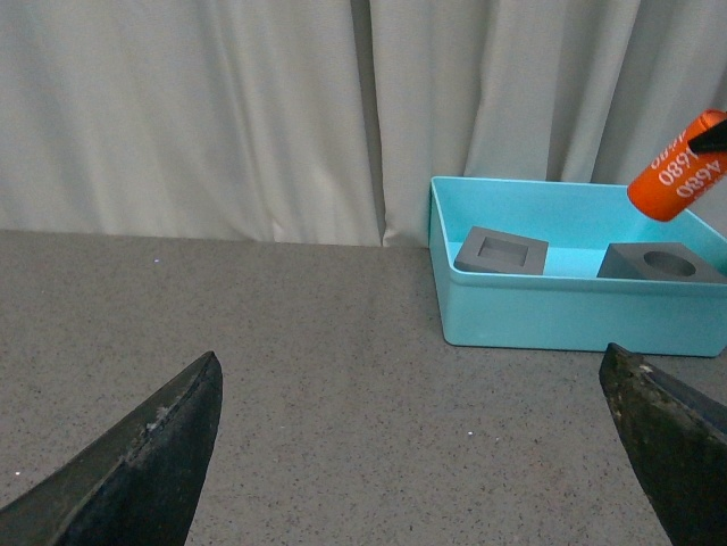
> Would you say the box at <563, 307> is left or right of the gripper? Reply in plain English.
In the photo, the box at <563, 307> is found to the right of the gripper.
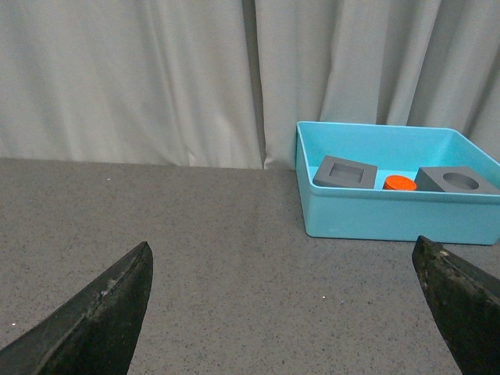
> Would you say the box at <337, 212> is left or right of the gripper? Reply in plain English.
In the photo, the box at <337, 212> is found to the right of the gripper.
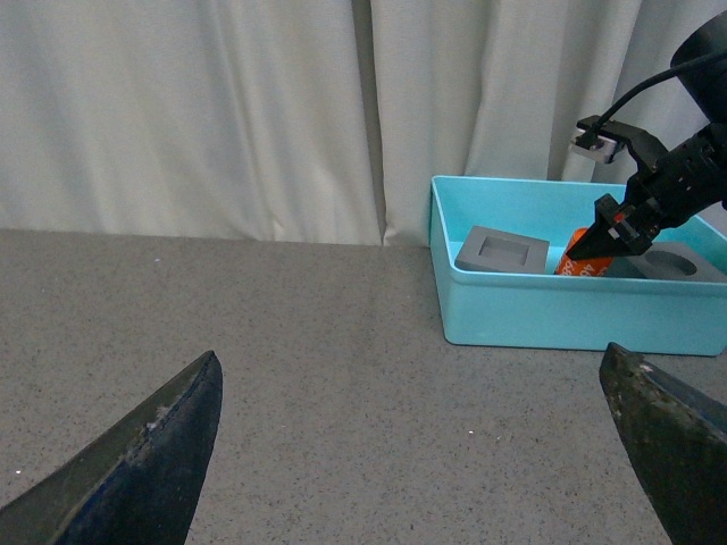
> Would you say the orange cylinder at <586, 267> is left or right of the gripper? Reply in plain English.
In the photo, the orange cylinder at <586, 267> is found to the right of the gripper.
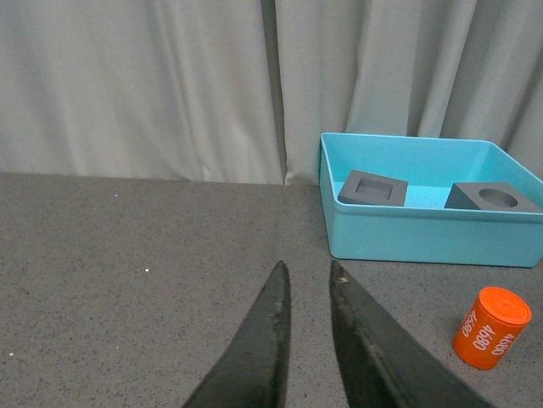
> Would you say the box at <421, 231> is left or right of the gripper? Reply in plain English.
In the photo, the box at <421, 231> is found to the right of the gripper.
